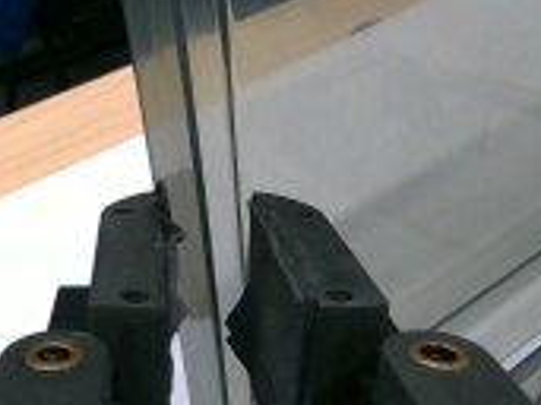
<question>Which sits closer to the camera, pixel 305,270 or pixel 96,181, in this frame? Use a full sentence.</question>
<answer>Looking at pixel 305,270 and pixel 96,181, what sits nearer the lens is pixel 305,270.</answer>
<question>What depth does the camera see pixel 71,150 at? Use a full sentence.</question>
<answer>The distance between the lens and pixel 71,150 is 35.4 cm.</answer>
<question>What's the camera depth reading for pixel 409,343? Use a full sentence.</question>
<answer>From the viewpoint of this photo, pixel 409,343 is 7.8 cm away.</answer>
